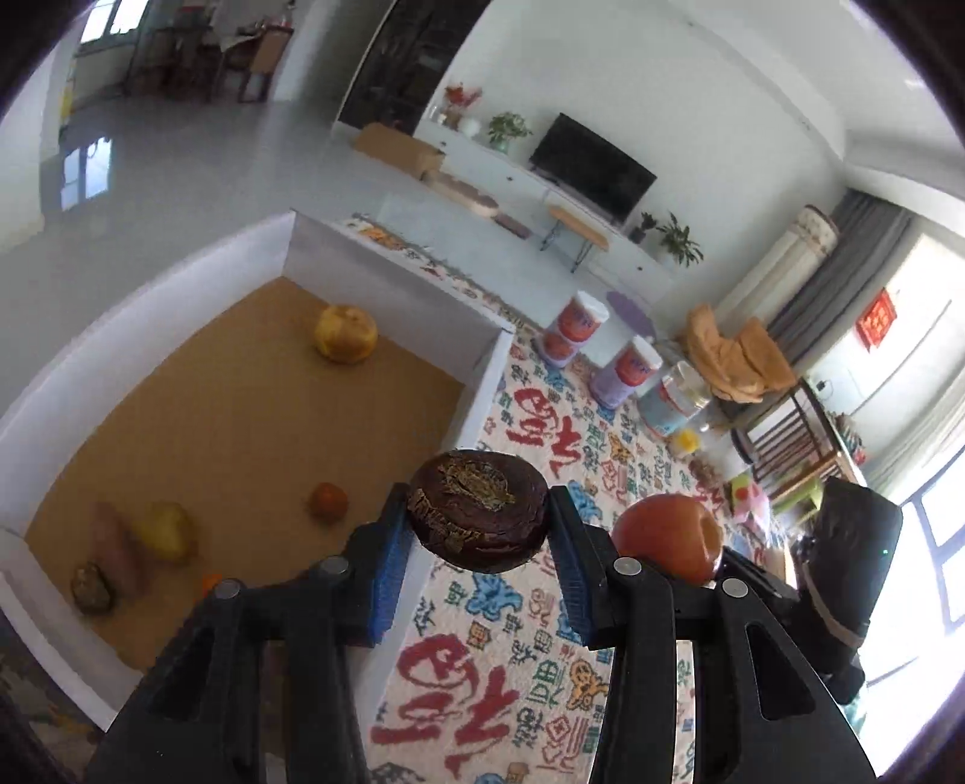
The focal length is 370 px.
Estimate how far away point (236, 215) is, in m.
1.32
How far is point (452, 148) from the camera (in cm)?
238.1
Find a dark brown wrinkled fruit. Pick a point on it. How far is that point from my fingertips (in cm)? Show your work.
Where the fingertips would meet: pixel (477, 496), depth ≈ 13.1 cm
Dark brown wrinkled fruit: pixel (477, 510), depth ≈ 10.1 cm
Ahead = object depth − fingertip depth = 10.1 − 13.1 = -3.0 cm
Right of the fingertips ≈ 0.0 cm
Down from the fingertips ≈ -0.4 cm
Straight-line distance = √(ahead² + right² + down²) = √((-3.0)² + 0.0² + (-0.4)²) = 3.0 cm
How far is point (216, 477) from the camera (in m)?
0.25
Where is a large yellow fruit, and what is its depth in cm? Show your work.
Position in the image: (345, 333)
Edge pixels: (345, 304), (345, 365)
Size in pixels = 365 − 304 = 61 px
Physical size ≈ 6.4 cm
Depth = focal length × physical size / size in pixels = 370 × 6.4 / 61 = 38.8 cm
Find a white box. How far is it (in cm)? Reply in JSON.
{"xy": [483, 374], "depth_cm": 35.0}
